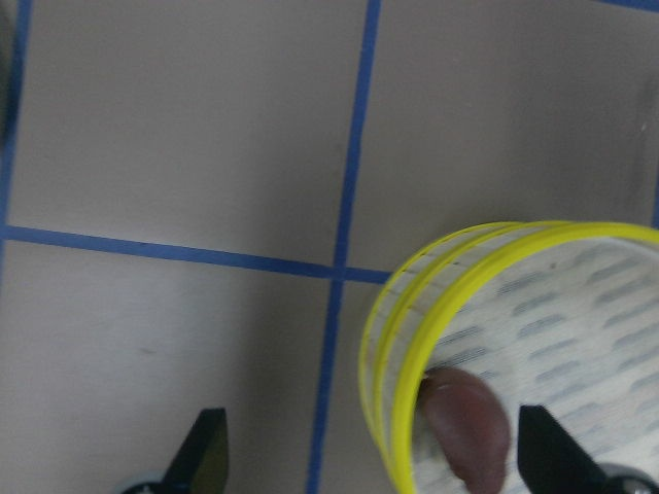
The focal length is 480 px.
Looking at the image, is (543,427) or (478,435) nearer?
(543,427)

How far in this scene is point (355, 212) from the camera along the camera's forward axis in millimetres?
356

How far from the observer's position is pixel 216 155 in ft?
1.138

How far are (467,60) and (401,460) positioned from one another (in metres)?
0.285

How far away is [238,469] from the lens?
0.354 meters

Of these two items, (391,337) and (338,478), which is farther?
(338,478)

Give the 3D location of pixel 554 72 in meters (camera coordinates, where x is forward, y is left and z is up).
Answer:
(0.366, -0.170, 0.134)

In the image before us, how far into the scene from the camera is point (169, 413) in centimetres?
35.0

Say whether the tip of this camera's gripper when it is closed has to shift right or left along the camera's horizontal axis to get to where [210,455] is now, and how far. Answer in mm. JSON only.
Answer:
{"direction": "left", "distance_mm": 45}

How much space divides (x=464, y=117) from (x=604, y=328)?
178mm

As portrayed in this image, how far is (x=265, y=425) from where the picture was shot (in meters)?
0.355

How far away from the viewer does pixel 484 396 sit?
0.810 feet

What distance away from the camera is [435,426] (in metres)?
0.245

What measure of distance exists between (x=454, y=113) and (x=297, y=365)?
22.4 cm

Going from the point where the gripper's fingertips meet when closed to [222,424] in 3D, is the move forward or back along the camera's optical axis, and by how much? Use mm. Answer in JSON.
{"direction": "back", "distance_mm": 18}

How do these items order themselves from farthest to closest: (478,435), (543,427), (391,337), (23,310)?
(23,310), (391,337), (478,435), (543,427)

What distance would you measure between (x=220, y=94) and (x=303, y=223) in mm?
111

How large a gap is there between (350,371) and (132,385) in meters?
0.160

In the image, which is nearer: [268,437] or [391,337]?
[391,337]

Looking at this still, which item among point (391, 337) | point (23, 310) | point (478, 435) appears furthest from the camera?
point (23, 310)

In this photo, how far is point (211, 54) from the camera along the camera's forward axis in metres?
0.344

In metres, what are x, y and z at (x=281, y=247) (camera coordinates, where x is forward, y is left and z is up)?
(0.353, 0.039, -0.001)

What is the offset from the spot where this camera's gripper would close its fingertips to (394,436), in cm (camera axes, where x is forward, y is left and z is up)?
(8.4, -1.9, -4.0)

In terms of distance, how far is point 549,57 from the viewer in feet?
1.200

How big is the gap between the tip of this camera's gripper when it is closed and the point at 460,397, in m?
0.099

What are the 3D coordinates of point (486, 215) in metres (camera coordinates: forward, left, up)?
(0.365, -0.117, 0.023)
